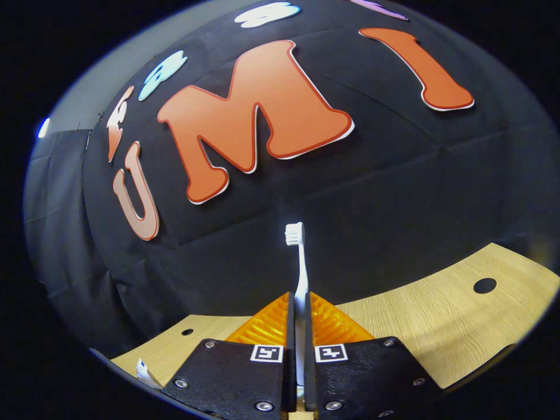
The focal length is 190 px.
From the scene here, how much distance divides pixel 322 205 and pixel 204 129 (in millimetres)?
297

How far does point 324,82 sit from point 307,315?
1.216 feet

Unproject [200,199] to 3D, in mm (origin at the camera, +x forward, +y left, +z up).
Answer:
(391, 176, 26)

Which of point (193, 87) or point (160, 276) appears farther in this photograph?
point (160, 276)

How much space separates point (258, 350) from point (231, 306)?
0.538 meters

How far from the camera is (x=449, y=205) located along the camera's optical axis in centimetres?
25.7

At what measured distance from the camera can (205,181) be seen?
1.229ft

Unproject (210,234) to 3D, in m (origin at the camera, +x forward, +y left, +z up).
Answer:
(0.420, 0.166, -0.064)

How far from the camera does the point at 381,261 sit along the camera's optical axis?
0.336 metres

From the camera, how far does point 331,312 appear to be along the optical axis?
10.2 cm

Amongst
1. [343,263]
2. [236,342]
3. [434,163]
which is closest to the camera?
[236,342]

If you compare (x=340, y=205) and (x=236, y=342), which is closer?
(x=236, y=342)

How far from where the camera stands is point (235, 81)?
0.289 metres

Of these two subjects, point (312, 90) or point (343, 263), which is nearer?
point (312, 90)

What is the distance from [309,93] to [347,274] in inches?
16.37

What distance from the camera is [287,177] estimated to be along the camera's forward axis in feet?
1.081

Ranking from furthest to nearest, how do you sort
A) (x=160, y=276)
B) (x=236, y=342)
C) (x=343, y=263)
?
1. (x=160, y=276)
2. (x=343, y=263)
3. (x=236, y=342)

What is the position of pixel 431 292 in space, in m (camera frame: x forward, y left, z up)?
(0.271, -0.327, -0.205)

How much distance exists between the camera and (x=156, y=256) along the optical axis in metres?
0.525

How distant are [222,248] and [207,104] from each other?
0.372 metres

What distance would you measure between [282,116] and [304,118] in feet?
0.126

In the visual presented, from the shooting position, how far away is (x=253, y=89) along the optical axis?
11.32 inches

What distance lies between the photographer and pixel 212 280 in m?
0.479
